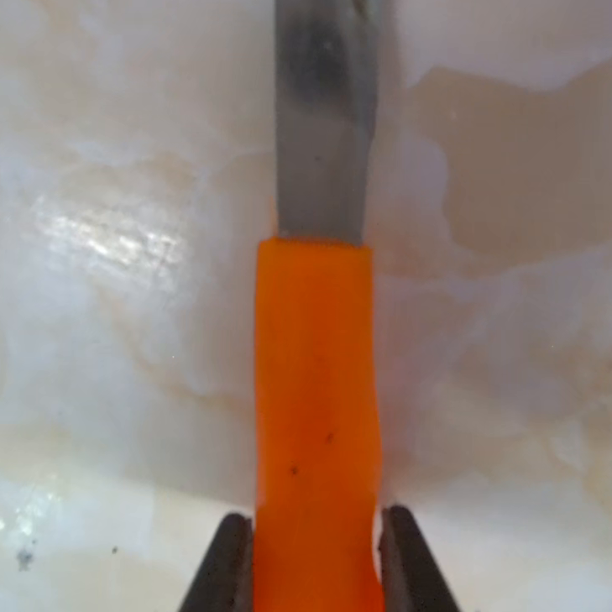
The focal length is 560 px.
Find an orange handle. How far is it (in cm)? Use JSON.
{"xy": [315, 580], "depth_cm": 8.3}
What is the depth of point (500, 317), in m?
0.090
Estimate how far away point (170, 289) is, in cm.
8.9
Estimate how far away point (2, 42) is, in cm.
7.8
